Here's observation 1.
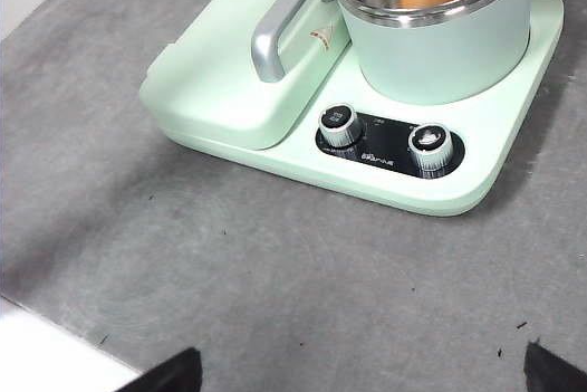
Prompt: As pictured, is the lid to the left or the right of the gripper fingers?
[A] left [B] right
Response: A

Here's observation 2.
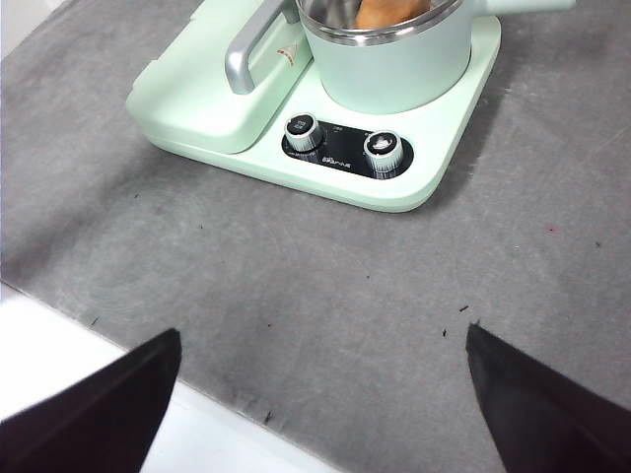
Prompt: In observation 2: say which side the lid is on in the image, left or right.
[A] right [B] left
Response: B

